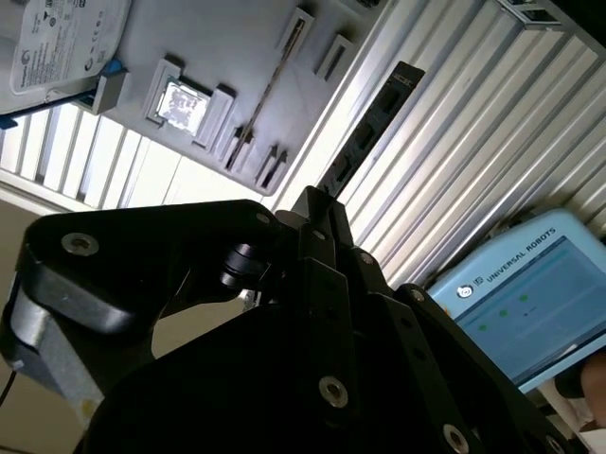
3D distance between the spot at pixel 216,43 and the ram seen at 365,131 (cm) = 21.3
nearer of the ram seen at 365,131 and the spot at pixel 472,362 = spot at pixel 472,362
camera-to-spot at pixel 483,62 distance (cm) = 31.5
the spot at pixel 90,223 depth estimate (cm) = 7.7
